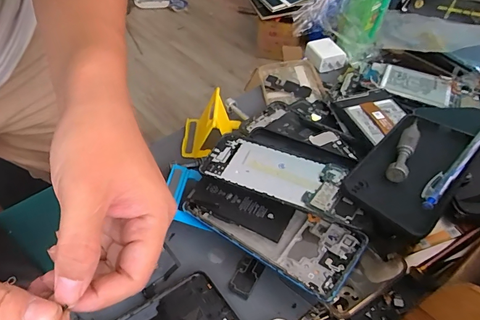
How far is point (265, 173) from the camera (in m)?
0.35
